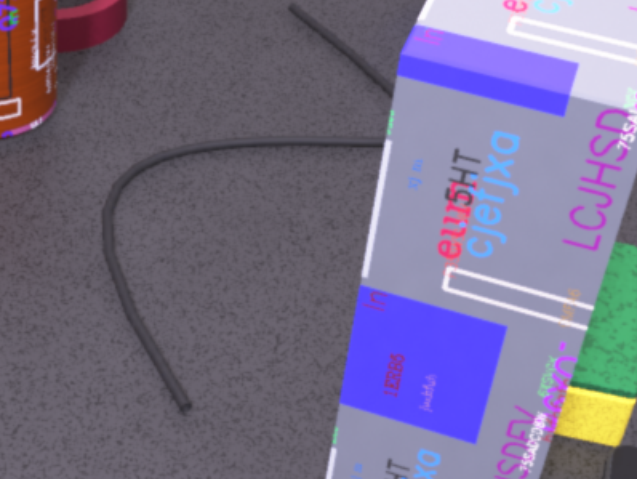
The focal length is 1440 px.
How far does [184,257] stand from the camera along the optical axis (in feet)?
2.429

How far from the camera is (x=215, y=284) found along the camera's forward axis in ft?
2.385

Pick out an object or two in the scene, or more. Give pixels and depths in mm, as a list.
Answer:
- box (496, 231): 351 mm

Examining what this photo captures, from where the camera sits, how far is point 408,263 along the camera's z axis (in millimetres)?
365

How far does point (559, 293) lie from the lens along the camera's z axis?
357 mm

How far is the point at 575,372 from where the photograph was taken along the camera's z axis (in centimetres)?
65.2
